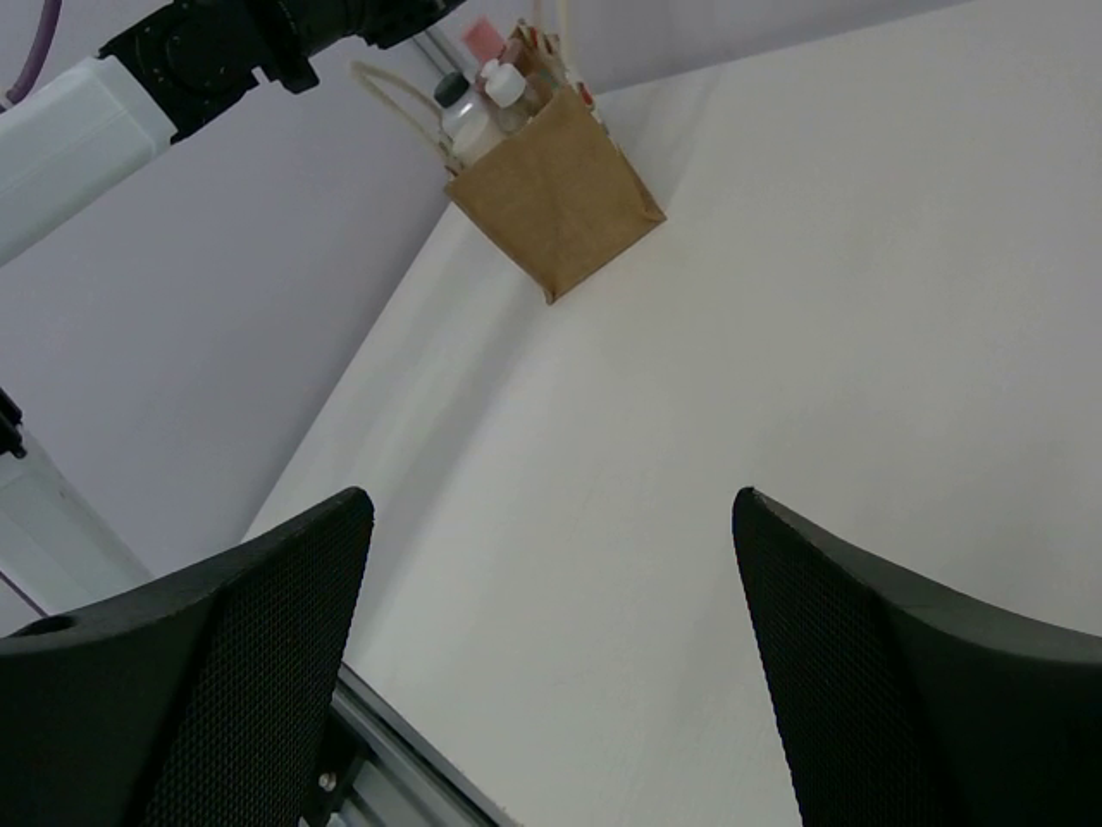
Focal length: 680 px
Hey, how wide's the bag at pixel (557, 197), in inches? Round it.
5 inches.
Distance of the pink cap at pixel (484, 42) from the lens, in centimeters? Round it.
59 centimeters.
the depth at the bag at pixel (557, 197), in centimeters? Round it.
60 centimeters.
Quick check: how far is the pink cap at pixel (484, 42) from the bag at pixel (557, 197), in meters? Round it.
0.15 meters.
